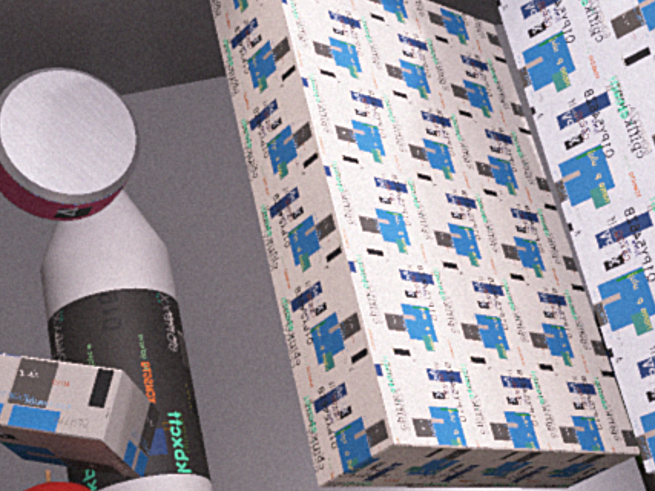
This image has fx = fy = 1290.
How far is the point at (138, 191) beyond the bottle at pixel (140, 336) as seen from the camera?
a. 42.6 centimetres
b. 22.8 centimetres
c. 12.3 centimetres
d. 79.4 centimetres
c

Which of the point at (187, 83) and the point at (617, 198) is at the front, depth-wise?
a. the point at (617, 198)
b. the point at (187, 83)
a

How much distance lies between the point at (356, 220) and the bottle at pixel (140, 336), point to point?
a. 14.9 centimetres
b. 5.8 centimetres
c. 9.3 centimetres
a

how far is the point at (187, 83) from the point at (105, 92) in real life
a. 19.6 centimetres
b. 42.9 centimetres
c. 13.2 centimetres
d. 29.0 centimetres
c

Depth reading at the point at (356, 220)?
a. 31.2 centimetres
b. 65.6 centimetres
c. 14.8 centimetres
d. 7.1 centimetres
b

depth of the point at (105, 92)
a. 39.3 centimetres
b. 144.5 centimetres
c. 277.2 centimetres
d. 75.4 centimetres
d

